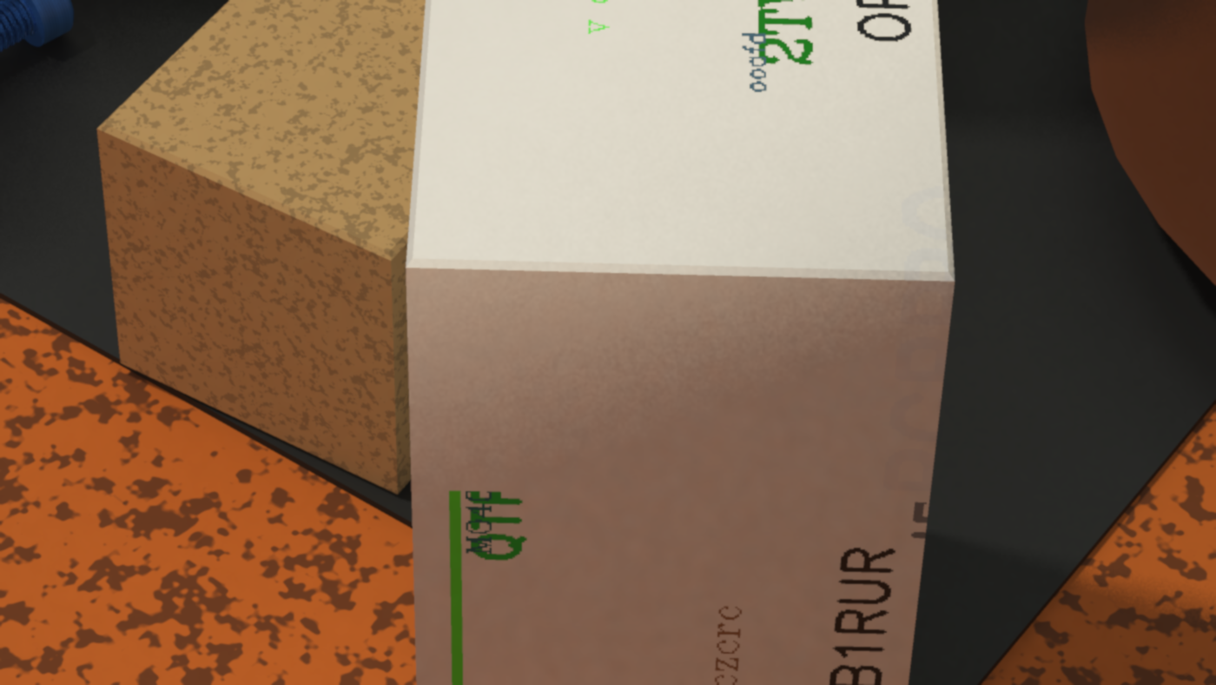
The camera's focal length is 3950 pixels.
Q1. how far away is the point at column 617, row 214 from the camera in this shot
Use mm.
A1. 484

Q2. nearer the camera? the point at column 402, row 123 or the point at column 438, row 210
A2. point at column 438, row 210

Q3. Please report the distance between the lens and the point at column 715, row 3. Use mm.
A3. 511

Q4. what depth is the point at column 462, row 276 at
Use mm.
A4. 479

